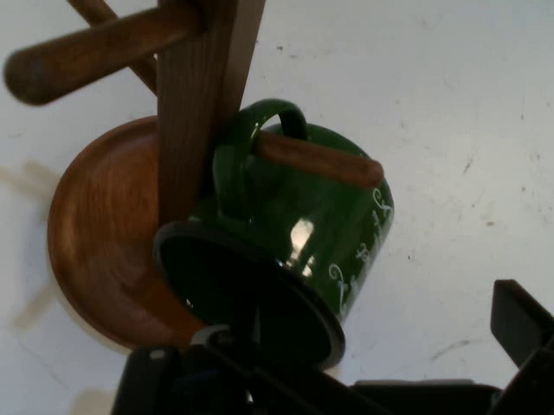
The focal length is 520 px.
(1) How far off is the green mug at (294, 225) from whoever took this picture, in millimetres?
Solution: 193 millimetres.
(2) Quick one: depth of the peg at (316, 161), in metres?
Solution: 0.170 metres.
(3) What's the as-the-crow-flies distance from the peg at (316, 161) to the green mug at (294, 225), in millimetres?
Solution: 33 millimetres.
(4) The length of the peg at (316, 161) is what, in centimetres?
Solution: 4.5 centimetres.
